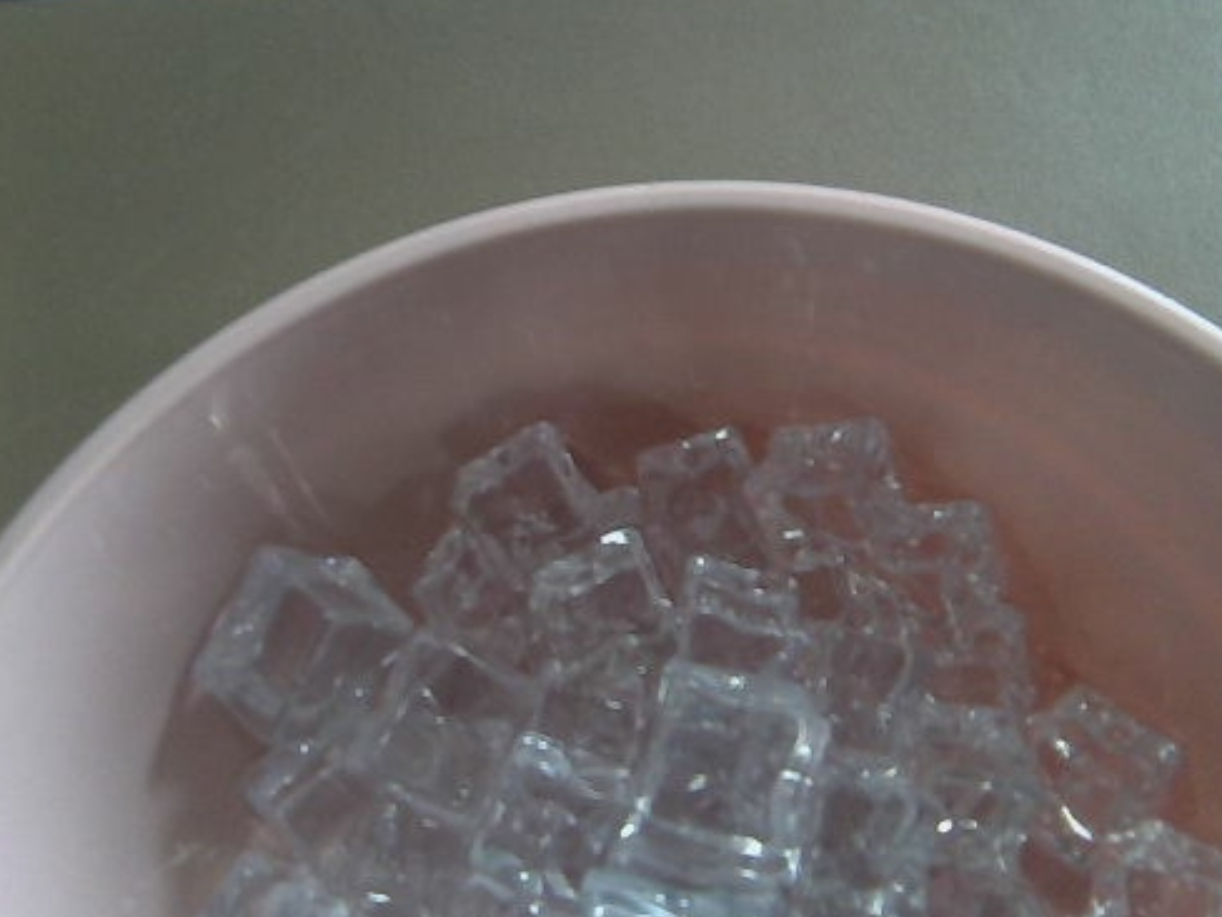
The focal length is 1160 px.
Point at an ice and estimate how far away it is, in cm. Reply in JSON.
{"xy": [309, 632], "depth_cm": 18.7}
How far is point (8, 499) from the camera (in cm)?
23.3
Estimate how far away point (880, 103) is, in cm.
23.9
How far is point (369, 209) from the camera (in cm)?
23.9
